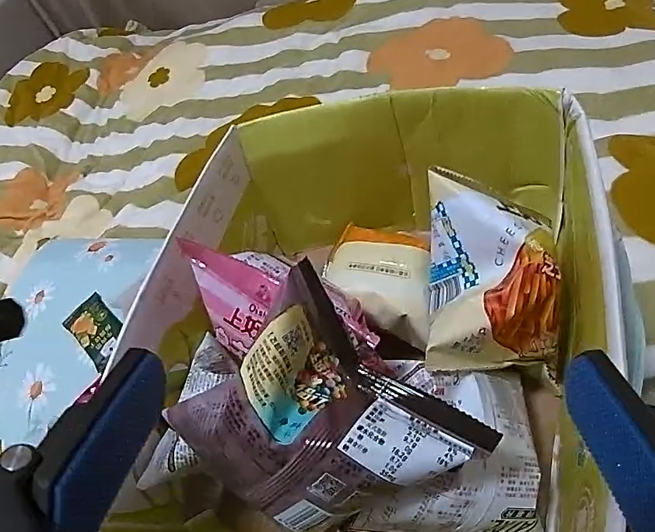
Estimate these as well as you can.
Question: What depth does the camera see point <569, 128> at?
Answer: Roughly 25.4 centimetres.

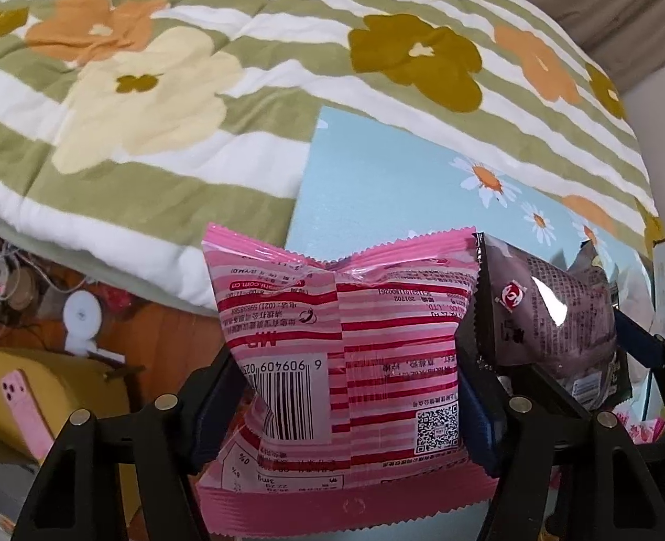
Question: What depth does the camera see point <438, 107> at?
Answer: Roughly 44.3 centimetres.

